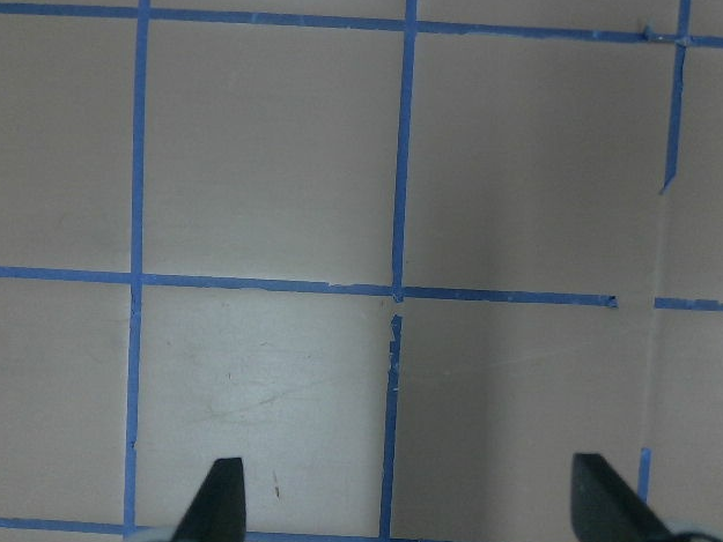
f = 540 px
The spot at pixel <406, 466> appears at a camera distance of 50.2 cm.
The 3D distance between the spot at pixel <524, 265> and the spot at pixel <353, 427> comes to 21.9 cm.
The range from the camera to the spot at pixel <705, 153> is 48.5 cm.
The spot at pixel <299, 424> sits 50.1 cm from the camera.
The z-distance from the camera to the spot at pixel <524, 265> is 49.2 cm.
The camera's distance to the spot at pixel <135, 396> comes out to 50.1 cm.
